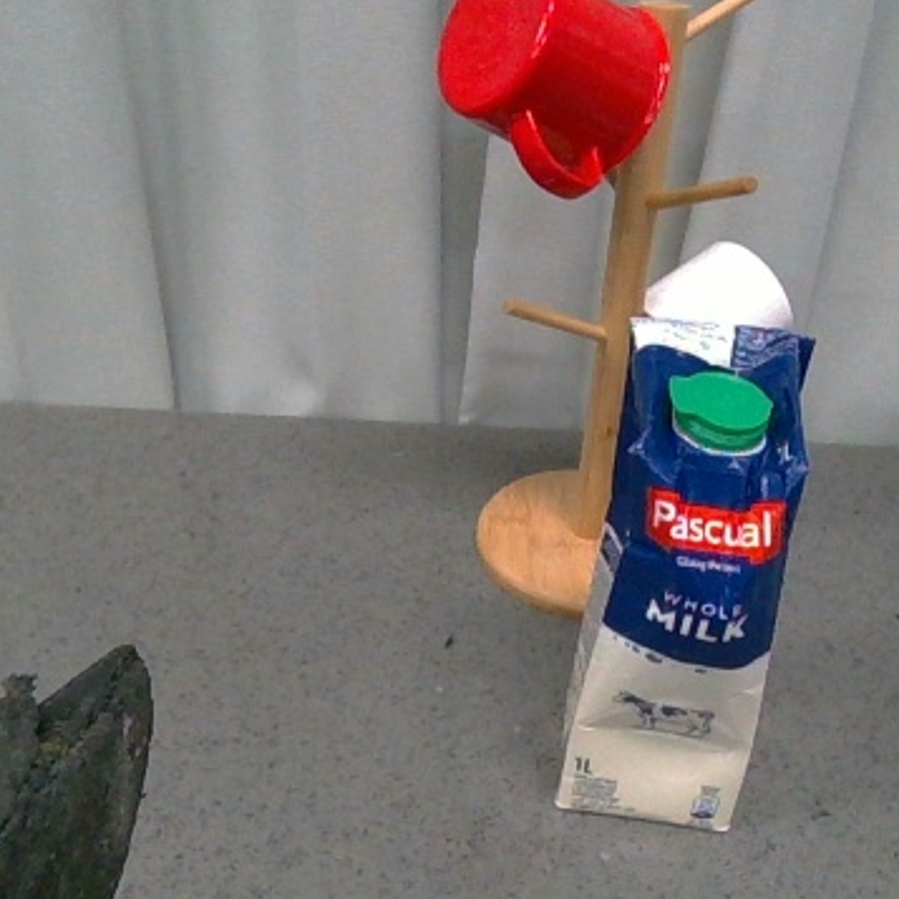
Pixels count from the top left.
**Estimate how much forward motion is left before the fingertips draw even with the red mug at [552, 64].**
0.328 m or so.

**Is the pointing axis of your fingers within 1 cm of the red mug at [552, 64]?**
no

